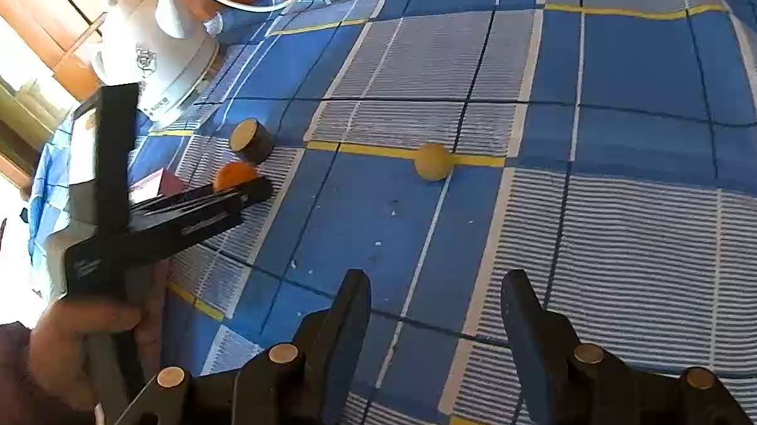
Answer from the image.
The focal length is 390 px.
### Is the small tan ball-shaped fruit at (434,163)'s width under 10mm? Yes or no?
No

